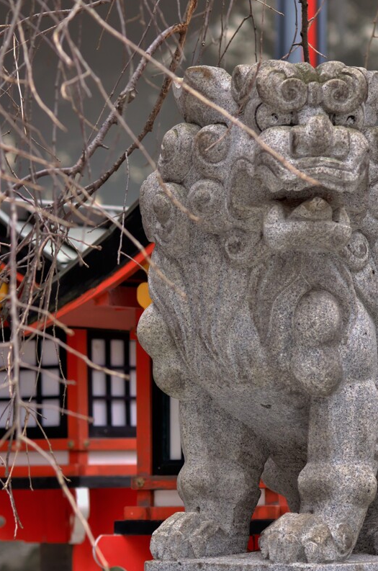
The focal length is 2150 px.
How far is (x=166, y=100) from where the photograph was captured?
16263 mm

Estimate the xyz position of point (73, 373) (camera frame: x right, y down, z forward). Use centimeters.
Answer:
(-59, 45, 1093)

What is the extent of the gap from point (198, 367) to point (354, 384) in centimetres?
48

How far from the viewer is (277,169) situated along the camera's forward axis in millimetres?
5043

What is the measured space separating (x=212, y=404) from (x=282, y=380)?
39 centimetres

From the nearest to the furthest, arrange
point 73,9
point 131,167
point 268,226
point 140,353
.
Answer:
point 73,9
point 268,226
point 140,353
point 131,167

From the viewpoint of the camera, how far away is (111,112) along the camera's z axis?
4.83 m

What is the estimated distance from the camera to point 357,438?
5.29 meters

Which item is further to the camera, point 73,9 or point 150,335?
point 150,335

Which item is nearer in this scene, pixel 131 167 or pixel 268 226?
pixel 268 226

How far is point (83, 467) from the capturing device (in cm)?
1094

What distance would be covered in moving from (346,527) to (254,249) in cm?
73

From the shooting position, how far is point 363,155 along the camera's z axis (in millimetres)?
5146

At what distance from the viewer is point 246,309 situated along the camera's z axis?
542 cm

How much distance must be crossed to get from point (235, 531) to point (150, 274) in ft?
2.37

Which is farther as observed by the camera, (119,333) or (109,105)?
(119,333)

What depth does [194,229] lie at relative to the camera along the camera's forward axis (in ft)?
18.2

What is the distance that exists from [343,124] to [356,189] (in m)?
0.17

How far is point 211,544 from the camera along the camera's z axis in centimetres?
562

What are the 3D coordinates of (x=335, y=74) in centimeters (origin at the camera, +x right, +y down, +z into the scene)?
(36, -51, 526)

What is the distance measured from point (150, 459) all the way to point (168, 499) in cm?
21

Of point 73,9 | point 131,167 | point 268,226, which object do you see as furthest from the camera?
point 131,167

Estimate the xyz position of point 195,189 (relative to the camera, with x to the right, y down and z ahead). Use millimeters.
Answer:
(16, -243, 5417)
